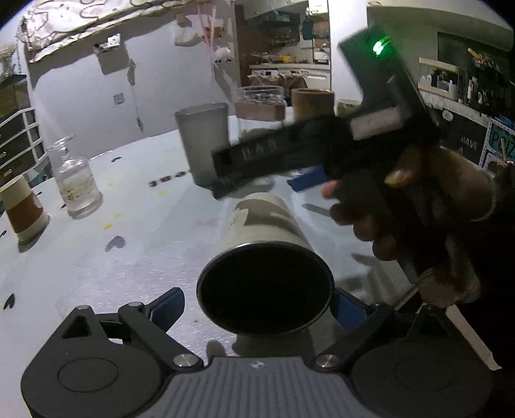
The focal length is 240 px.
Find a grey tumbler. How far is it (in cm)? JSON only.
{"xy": [203, 141], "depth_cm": 29.7}
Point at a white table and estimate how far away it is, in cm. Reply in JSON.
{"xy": [135, 257], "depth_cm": 23.5}
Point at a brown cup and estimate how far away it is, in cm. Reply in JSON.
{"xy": [314, 103], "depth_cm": 32.2}
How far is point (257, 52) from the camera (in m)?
2.738
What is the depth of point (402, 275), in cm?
19.4
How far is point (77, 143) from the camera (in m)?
0.914
